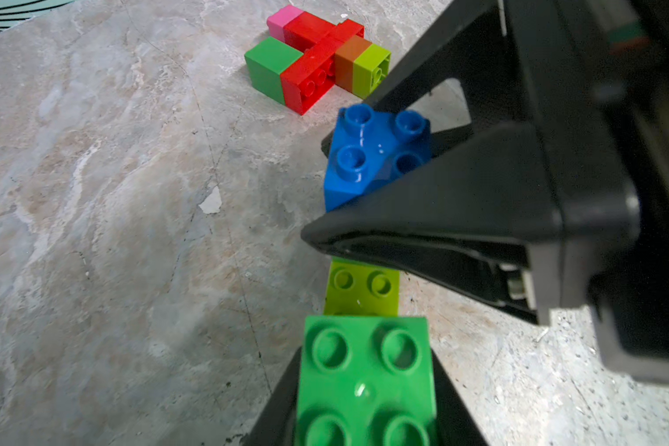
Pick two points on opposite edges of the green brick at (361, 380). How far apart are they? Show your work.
Physical size: about 3.1 cm
Edge pixels: (299, 380), (433, 380)
Size in pixels = 433 - 299 = 134 px
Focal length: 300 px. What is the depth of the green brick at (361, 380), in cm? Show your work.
Distance from the camera = focal length * physical size / size in pixels = 300 * 3.1 / 134 = 6.9 cm
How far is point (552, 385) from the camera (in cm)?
16.5
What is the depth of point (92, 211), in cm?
20.5
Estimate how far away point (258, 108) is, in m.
0.260
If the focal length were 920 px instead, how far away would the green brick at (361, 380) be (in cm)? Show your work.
Distance from the camera = focal length * physical size / size in pixels = 920 * 3.1 / 134 = 21.3 cm
